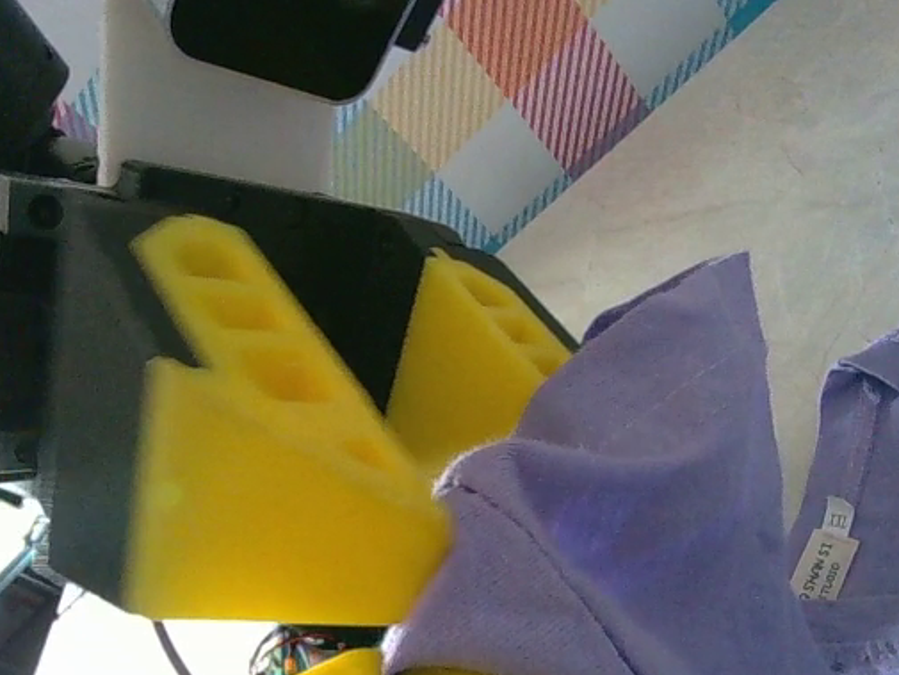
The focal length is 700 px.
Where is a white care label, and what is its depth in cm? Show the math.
Location: (826, 540)
Endpoints: (810, 598), (849, 505)
Apparent size = √((849 − 810)² + (598 − 505)²) = 101 px
Real size ≈ 4.1 cm
Depth = focal length × real size ÷ apparent size = 700 × 4.1 ÷ 101 = 28.4 cm
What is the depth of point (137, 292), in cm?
8.4
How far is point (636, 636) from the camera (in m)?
0.09
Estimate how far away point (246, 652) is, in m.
0.55
